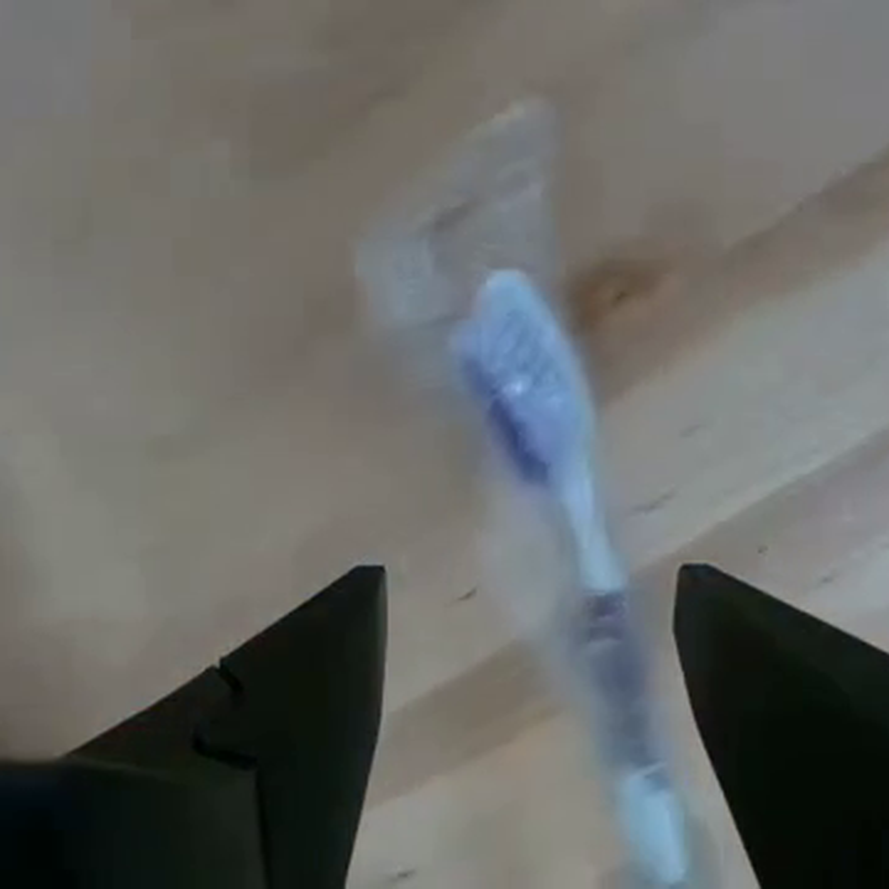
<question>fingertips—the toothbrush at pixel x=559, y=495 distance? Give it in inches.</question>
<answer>1.3 in</answer>
